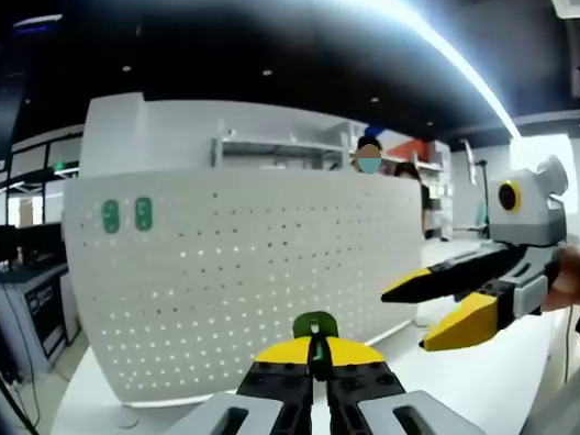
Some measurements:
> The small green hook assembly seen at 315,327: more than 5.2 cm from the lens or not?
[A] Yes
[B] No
[A]
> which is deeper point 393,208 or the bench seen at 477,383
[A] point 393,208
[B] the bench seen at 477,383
[A]
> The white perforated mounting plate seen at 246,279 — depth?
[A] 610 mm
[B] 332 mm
[B]
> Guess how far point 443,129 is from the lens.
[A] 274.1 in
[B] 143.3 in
[B]
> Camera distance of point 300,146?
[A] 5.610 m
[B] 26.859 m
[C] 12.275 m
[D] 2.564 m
[D]
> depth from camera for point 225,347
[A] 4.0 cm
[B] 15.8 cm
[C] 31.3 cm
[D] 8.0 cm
[C]
